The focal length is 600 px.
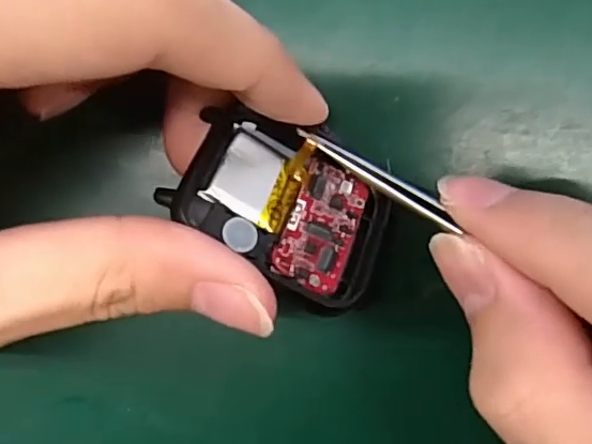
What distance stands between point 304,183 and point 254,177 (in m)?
0.012

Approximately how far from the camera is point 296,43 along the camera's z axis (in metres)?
0.140

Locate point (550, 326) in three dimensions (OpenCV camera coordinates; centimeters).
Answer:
(4.2, 1.7, 10.1)

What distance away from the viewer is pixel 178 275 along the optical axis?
0.106 meters

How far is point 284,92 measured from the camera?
118 mm

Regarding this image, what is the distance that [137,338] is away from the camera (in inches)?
5.71

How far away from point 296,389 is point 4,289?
0.079 m

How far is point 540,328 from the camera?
10.2cm

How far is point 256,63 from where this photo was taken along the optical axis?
11.0 cm

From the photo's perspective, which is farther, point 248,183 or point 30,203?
point 30,203

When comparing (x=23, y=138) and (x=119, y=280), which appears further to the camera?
(x=23, y=138)

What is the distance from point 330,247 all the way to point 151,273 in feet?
0.131

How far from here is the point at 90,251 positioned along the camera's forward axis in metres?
0.104

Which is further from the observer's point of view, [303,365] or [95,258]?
[303,365]

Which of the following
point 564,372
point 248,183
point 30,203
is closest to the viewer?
point 564,372

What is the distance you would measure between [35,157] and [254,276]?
2.78 inches

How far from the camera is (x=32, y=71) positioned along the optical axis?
0.084m

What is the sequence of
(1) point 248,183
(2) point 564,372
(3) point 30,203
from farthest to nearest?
(3) point 30,203
(1) point 248,183
(2) point 564,372

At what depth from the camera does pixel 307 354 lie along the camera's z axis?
15.5cm

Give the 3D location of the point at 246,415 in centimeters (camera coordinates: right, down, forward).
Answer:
(-1.3, 4.9, 15.1)

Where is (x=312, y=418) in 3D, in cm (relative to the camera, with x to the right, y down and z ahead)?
(0.4, 5.0, 15.3)

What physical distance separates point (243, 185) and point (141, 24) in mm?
43

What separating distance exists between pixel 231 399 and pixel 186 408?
0.011 m
